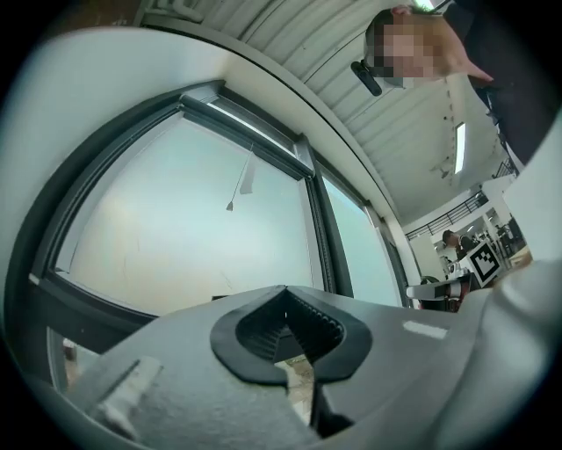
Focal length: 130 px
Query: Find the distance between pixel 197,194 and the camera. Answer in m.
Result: 0.36 metres.
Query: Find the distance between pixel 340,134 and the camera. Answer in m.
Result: 1.23 metres.
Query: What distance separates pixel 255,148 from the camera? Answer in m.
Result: 0.60 metres.
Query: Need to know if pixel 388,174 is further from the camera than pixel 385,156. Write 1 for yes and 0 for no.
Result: 1
